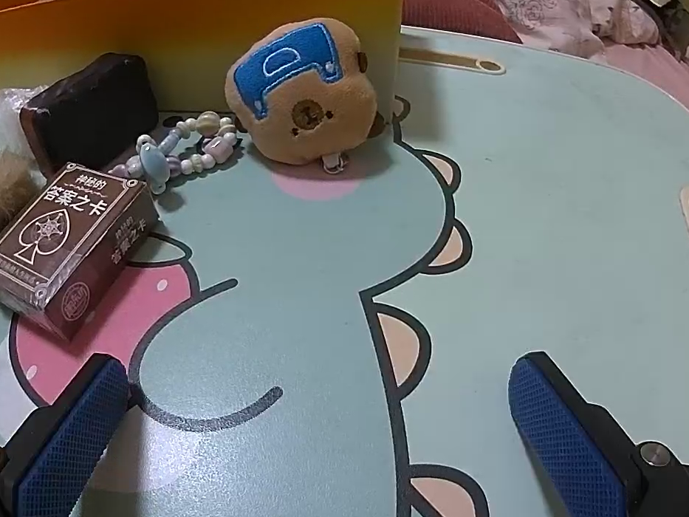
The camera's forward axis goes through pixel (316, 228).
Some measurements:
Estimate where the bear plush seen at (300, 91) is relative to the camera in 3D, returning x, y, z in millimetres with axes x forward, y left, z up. [149, 5, 47]
